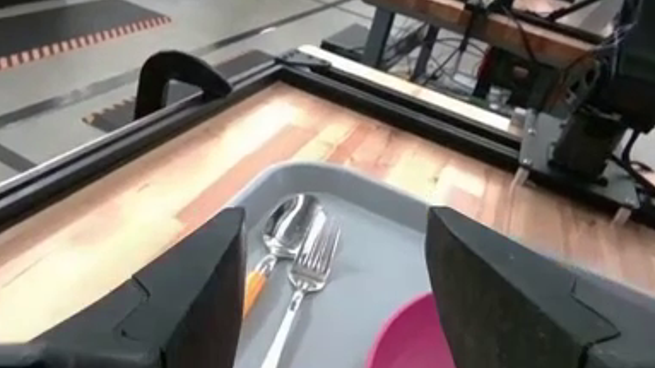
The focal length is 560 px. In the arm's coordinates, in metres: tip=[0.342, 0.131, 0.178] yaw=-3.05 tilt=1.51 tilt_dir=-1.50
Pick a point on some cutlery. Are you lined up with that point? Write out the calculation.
Cutlery: at (310, 271)
Where the gripper would land, going straight down: below the picture
Gap right in the picture ≈ 0.041 m
Gap up in the picture ≈ 0.220 m
Picture right, in the arm's axes = (cos(yaw), sin(yaw)) = (cos(-3.05), sin(-3.05)) = (-0.996, -0.091)
Picture up, in the arm's axes = (-sin(yaw), cos(yaw)) = (0.091, -0.996)
Move = gap right × picture right + gap up × picture up = 0.041 × (-0.996, -0.091) + 0.220 × (0.091, -0.996) = (-0.021, -0.223) m
Goal = tip + move = (0.342, 0.131) + (-0.021, -0.223) = (0.321, -0.092) m
Length of the move = √((-0.021)² + (-0.223)²) = 0.224 m
Lined up (within 0.02 m)? 0.224 ≥ 0.02, so no
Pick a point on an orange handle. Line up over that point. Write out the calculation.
Orange handle: at (257, 278)
Where the gripper would land, going straight down: below the picture
Gap right in the picture ≈ 0.005 m
Gap up in the picture ≈ 0.201 m
Picture right, in the arm's axes = (cos(yaw), sin(yaw)) = (cos(-3.05), sin(-3.05)) = (-0.996, -0.091)
Picture up, in the arm's axes = (-sin(yaw), cos(yaw)) = (0.091, -0.996)
Move = gap right × picture right + gap up × picture up = 0.005 × (-0.996, -0.091) + 0.201 × (0.091, -0.996) = (0.013, -0.201) m
Goal = tip + move = (0.342, 0.131) + (0.013, -0.201) = (0.355, -0.070) m
Length of the move = √(0.013² + (-0.201)²) = 0.201 m
Lined up already (within 0.02 m)? 0.201 ≥ 0.02, so no
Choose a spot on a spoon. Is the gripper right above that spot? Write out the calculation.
Spoon: at (298, 211)
Where the gripper would land, going straight down: below the picture
Gap right in the picture ≈ 0.030 m
Gap up in the picture ≈ 0.271 m
Picture right, in the arm's axes = (cos(yaw), sin(yaw)) = (cos(-3.05), sin(-3.05)) = (-0.996, -0.091)
Picture up, in the arm's axes = (-sin(yaw), cos(yaw)) = (0.091, -0.996)
Move = gap right × picture right + gap up × picture up = 0.030 × (-0.996, -0.091) + 0.271 × (0.091, -0.996) = (-0.005, -0.273) m
Goal = tip + move = (0.342, 0.131) + (-0.005, -0.273) = (0.337, -0.142) m
Length of the move = √((-0.005)² + (-0.273)²) = 0.273 m
Lined up (within 0.02 m)? 0.273 ≥ 0.02, so no
